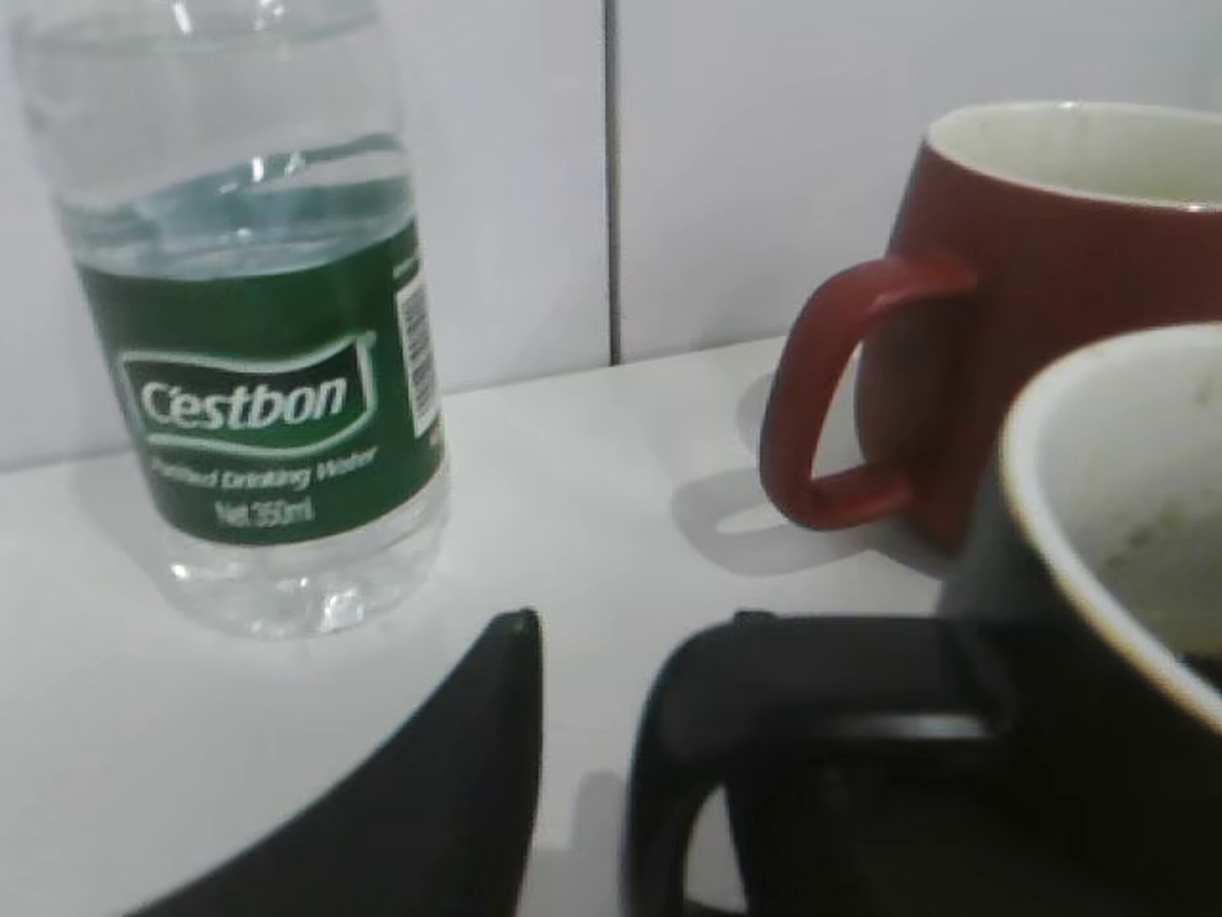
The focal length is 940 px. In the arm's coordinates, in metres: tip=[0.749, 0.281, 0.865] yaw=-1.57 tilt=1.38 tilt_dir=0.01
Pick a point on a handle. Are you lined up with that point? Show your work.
Handle: pixel (669, 765)
Going straight down, the gripper lands at: (634, 900)
Offset right in the image ≈ 0.003 m
Offset up in the image ≈ -0.028 m (measured in the arm's xy plane; from this camera angle, the point appears above the landing spot)
Image right, in the arm's axes = (cos(yaw), sin(yaw)) = (cos(-1.57), sin(-1.57)) = (0.001, -1.000)
Image up, in the arm's axes = (-sin(yaw), cos(yaw)) = (1.000, 0.001)
Move = offset right * image right + offset up * image up = 0.003 * (0.001, -1.000) + (-0.028) * (1.000, 0.001) = (-0.028, -0.003) m
Target = tip + move = (0.749, 0.281) + (-0.028, -0.003) = (0.721, 0.278) m
Distance to move = sqrt((-0.028)^2 + (-0.003)^2) = 0.028 m
Lined up (within 0.02 m)? 0.028 >= 0.02, so no
